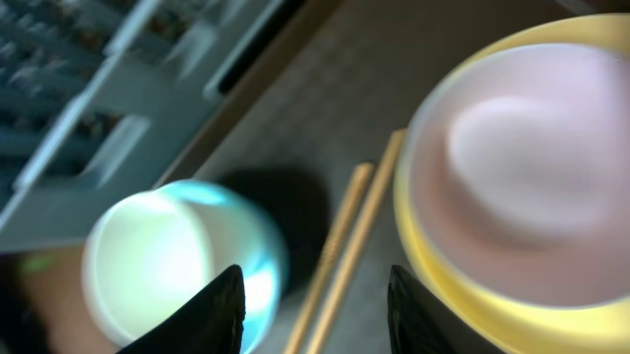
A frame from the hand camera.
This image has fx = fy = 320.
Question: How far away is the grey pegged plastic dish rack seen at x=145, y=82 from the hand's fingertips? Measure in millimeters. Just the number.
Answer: 158

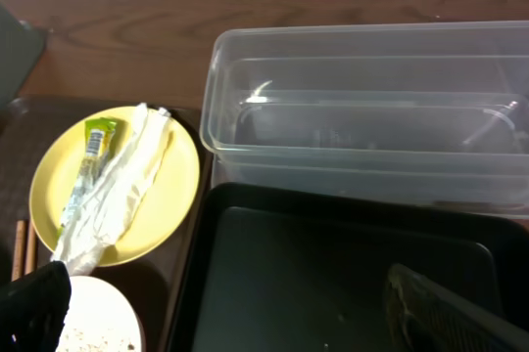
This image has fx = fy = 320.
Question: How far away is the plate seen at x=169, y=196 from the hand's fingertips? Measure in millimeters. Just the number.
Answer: 253

